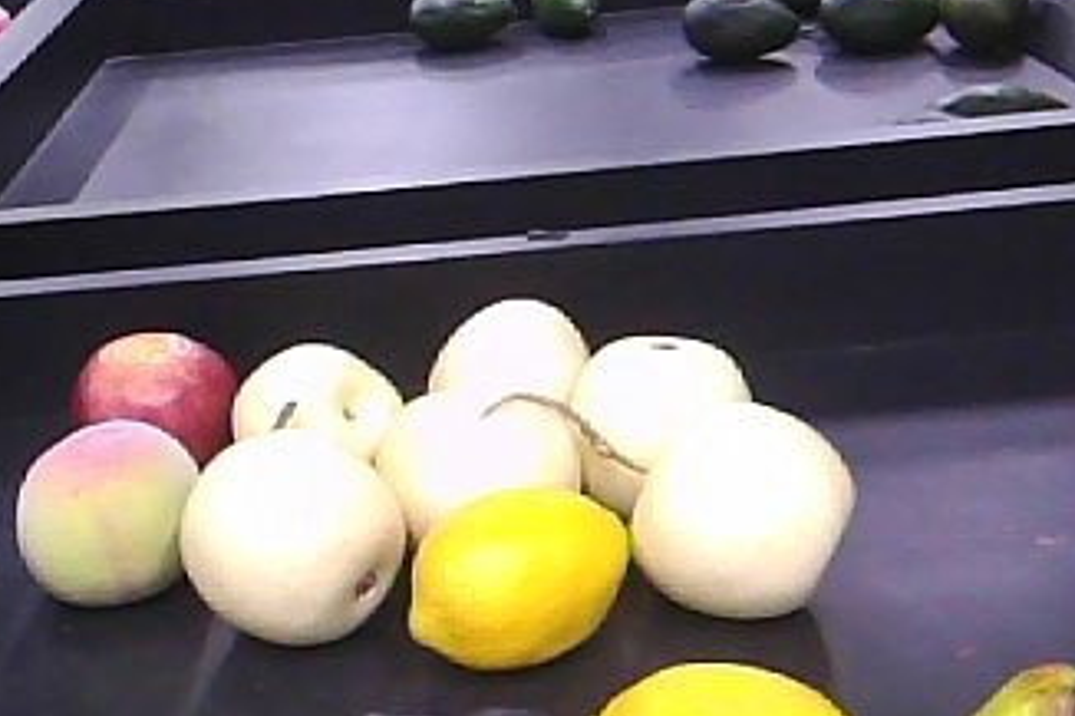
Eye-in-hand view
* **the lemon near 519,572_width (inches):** 3.1
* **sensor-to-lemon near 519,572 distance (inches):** 23.1
